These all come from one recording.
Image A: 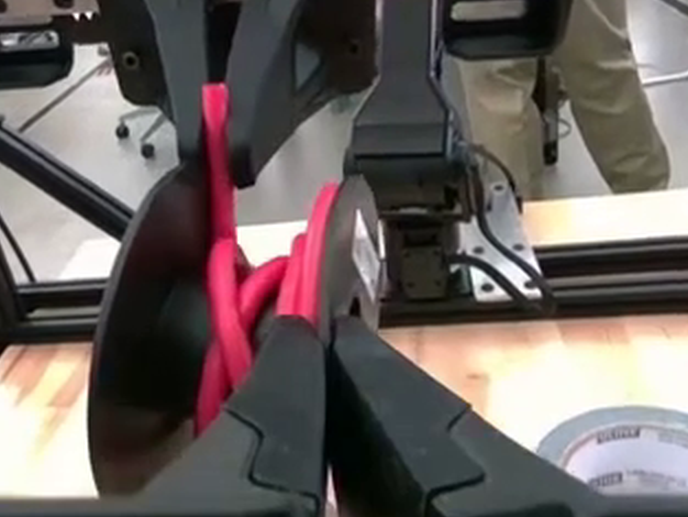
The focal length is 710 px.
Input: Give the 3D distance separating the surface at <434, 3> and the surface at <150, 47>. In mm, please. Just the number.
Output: 336
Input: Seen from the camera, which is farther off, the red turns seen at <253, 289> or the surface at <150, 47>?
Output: surface at <150, 47>
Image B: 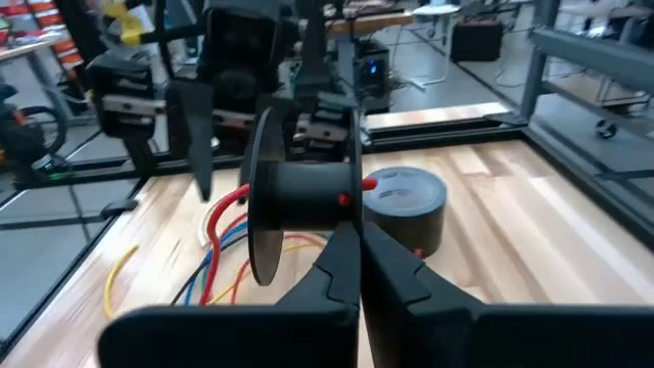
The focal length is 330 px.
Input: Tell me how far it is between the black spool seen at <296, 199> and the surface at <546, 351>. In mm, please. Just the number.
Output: 95
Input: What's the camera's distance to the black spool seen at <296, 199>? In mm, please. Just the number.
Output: 122
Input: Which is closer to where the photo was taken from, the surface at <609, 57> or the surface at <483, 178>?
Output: surface at <483, 178>
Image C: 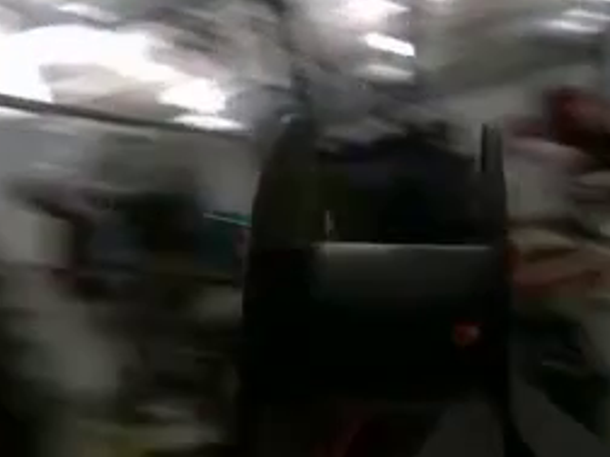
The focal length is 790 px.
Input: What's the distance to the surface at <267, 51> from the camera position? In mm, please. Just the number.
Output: 4542
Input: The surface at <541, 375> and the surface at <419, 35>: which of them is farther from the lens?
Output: surface at <419, 35>
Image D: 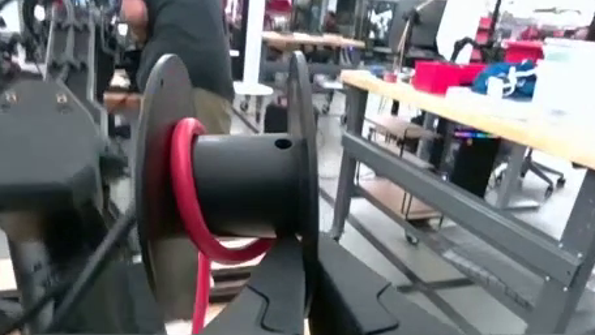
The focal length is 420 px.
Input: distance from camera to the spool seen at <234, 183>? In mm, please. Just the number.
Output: 122
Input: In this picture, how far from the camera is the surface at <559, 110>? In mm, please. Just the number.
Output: 1186
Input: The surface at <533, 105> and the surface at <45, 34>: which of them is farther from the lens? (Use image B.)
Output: surface at <45, 34>
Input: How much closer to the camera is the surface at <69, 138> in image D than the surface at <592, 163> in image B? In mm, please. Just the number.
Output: 1635
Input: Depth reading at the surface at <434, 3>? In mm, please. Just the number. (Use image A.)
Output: 483
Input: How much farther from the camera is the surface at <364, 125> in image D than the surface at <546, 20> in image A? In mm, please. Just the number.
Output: 1914
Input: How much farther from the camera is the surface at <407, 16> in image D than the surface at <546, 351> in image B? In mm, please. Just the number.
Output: 3758
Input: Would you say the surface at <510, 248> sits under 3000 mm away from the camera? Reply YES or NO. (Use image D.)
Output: YES
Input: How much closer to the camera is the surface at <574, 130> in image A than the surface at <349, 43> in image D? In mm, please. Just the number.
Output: 2133
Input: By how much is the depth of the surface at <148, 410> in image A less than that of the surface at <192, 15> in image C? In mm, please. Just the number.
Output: 4426
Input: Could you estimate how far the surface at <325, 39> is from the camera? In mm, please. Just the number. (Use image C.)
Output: 4520
